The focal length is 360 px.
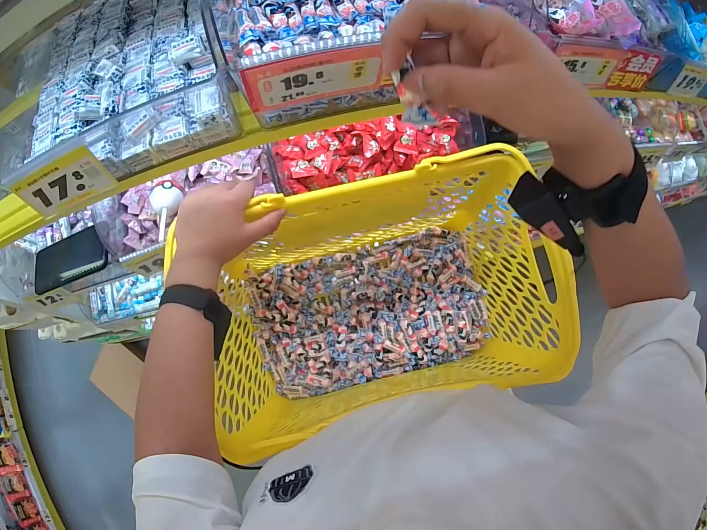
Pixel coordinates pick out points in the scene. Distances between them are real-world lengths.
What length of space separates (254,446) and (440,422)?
213 millimetres

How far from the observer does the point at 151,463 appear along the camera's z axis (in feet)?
0.753

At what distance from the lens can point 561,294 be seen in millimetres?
411

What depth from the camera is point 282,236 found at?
501mm

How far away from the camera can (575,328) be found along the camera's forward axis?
386 mm

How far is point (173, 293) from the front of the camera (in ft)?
1.176

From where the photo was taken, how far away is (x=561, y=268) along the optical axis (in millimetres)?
407

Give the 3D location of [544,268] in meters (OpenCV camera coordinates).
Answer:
(0.262, 0.004, 0.446)

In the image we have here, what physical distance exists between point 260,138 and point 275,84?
83 millimetres

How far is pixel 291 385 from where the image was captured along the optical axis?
578mm

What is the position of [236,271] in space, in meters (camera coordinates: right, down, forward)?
(-0.185, 0.010, 0.553)

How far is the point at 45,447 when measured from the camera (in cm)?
131.8

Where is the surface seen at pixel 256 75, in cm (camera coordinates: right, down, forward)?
(-6.5, -13.0, 21.7)

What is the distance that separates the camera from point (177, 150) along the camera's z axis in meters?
0.288
